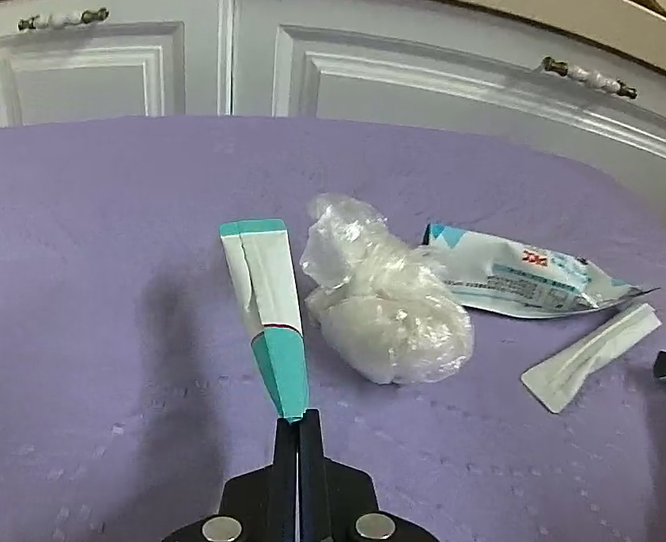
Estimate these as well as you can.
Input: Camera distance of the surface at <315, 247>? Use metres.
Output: The surface at <315, 247> sits about 0.181 m away.
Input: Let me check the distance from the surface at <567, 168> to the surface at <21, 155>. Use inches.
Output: 18.2 in
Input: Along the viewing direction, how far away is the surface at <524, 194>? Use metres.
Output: Roughly 0.336 m.
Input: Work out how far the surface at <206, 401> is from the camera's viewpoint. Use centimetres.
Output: It's roughly 16.5 cm from the lens.
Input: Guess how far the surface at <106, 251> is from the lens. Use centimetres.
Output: Roughly 22.7 cm from the viewpoint.
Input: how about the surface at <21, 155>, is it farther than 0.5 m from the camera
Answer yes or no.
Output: No
